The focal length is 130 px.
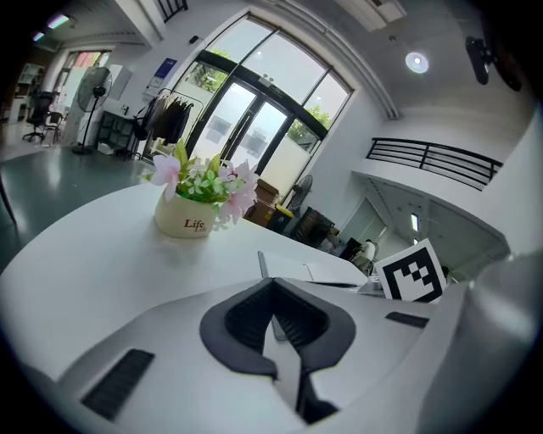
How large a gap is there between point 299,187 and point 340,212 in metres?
1.86

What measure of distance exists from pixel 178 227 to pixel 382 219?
262.09 inches

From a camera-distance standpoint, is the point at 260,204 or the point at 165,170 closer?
the point at 165,170

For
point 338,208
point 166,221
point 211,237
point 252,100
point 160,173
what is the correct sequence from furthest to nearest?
point 338,208 → point 252,100 → point 211,237 → point 166,221 → point 160,173

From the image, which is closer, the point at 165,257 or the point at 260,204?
the point at 165,257

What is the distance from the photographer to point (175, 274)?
0.486 feet

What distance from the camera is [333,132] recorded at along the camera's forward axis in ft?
8.52

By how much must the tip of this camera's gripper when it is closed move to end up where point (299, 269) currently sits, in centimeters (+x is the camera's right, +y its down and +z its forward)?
(7.6, 10.5, 25.5)

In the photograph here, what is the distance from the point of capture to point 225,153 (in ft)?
8.18

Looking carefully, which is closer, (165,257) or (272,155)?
(165,257)

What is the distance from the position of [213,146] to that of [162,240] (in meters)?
2.88

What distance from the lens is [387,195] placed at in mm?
3308

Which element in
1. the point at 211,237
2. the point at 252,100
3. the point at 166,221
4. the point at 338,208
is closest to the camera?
the point at 166,221

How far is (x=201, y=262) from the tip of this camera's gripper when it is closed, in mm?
157

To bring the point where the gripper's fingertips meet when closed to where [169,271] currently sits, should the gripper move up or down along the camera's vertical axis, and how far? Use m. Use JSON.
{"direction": "down", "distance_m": 0.025}

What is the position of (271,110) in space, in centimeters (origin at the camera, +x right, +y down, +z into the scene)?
(-1.7, -233.9, 235.0)

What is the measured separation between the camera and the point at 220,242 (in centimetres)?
27.4

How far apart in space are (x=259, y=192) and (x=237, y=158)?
0.94m

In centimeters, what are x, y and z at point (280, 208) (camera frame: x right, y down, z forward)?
(16.5, -14.9, 245.1)

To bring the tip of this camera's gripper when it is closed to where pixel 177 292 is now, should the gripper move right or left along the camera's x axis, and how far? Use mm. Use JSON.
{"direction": "left", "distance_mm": 129}

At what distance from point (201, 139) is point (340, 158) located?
129.99 inches

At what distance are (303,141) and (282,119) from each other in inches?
29.55

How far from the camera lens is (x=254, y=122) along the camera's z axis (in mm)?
2383

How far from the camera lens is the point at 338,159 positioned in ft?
9.52

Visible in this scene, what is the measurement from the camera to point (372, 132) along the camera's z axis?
2767 mm

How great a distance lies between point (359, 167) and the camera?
2.96 metres

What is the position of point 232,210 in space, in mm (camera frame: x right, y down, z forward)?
(-61, -9, 191)
